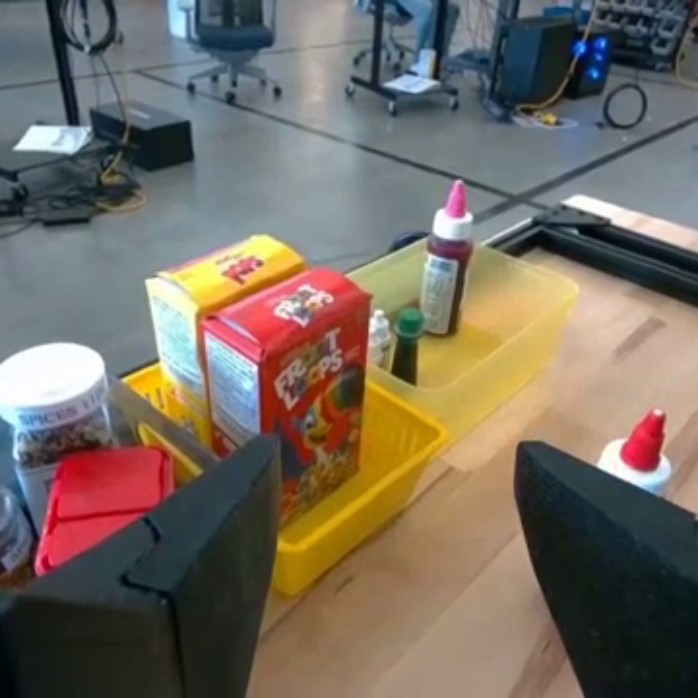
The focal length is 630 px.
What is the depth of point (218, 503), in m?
0.079
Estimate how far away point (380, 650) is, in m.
0.284
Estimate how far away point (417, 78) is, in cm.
423.8
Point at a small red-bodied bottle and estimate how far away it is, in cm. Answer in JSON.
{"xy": [446, 260], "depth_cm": 46.2}
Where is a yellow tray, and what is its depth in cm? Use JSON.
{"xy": [408, 437], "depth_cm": 33.8}
